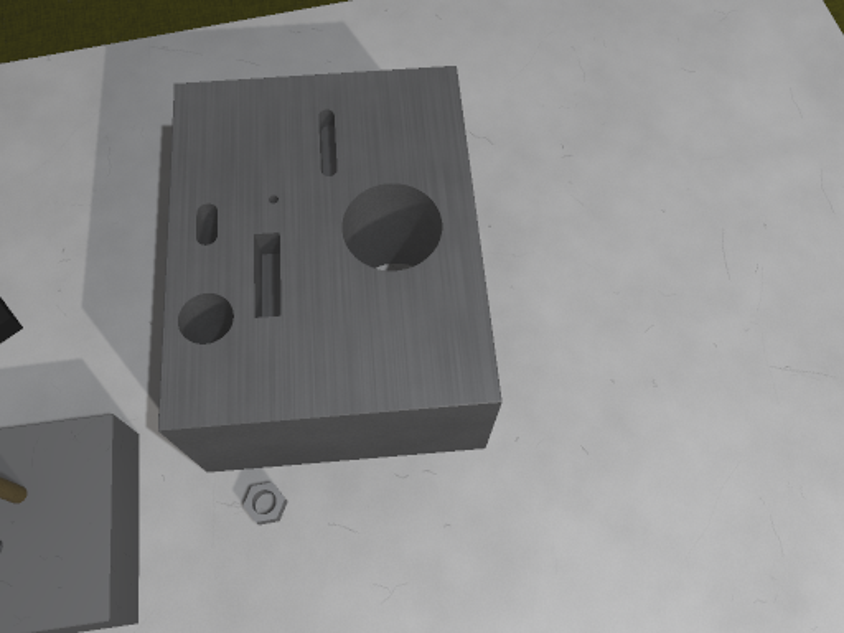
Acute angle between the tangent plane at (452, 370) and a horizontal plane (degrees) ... 0°
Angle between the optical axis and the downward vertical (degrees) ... 23°
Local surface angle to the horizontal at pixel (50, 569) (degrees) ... 0°
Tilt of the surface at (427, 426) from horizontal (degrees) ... 90°
